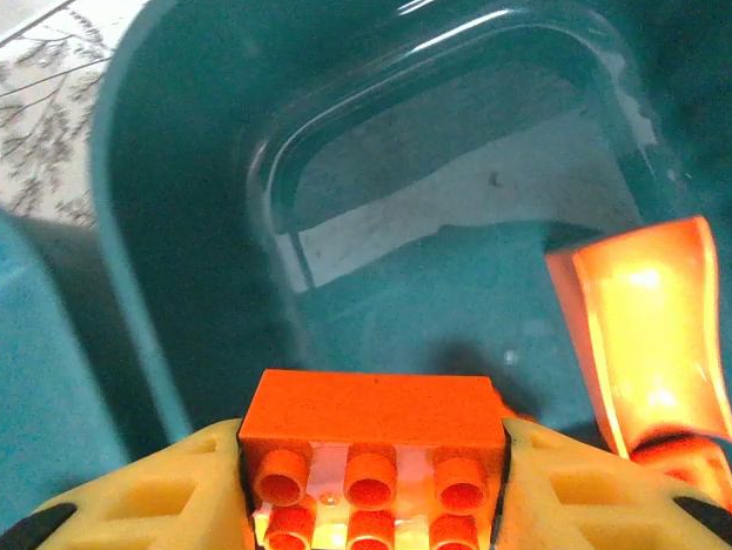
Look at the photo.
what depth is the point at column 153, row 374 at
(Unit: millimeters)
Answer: Approximately 109 mm.
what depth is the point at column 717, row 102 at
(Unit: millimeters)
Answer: Approximately 119 mm.
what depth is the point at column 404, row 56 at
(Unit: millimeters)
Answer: Approximately 151 mm.
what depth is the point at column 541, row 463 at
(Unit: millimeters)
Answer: Approximately 73 mm.
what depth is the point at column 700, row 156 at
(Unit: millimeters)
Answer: Approximately 132 mm.
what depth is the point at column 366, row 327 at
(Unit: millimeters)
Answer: Approximately 164 mm.
